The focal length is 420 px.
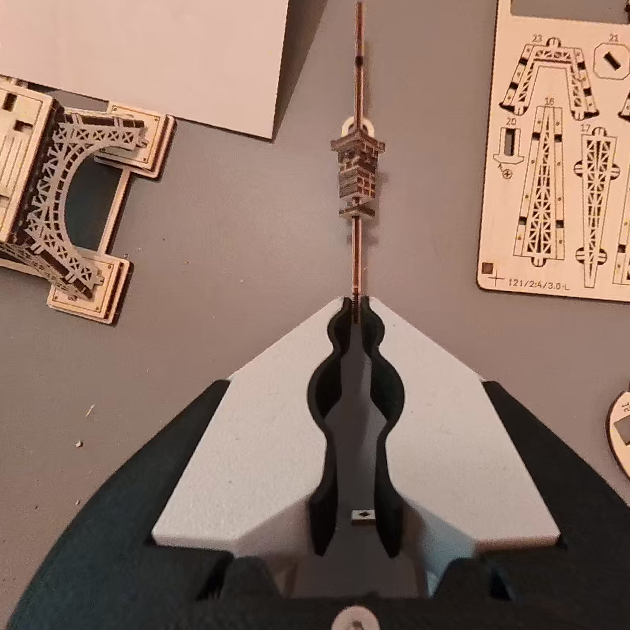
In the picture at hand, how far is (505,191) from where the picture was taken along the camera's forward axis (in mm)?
160

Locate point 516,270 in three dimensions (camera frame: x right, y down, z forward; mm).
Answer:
(77, -17, 157)

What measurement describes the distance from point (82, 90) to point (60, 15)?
0.079 feet

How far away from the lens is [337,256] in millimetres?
166

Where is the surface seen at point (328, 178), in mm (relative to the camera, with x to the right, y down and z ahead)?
(6, -53, 170)

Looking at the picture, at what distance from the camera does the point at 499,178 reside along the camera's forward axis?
0.528 feet

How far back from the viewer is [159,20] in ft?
0.547

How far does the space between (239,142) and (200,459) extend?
0.136m

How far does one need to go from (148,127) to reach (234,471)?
0.483 ft

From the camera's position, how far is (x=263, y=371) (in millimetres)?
98

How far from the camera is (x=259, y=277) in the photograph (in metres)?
0.169

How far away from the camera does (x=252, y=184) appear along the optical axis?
0.173 metres

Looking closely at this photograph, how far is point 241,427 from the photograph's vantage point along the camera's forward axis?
0.083 metres

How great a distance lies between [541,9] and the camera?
168 mm

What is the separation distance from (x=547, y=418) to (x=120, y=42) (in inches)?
8.39

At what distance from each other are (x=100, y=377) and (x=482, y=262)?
153 mm

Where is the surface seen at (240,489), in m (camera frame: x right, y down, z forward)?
(-0.012, 0.029, 0.071)
